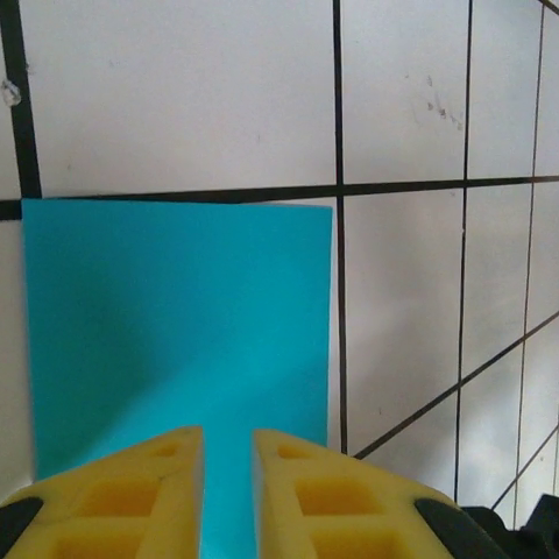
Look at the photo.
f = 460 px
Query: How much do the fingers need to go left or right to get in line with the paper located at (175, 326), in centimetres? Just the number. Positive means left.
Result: 1.2
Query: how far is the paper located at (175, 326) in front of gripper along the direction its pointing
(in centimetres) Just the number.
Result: 2.8
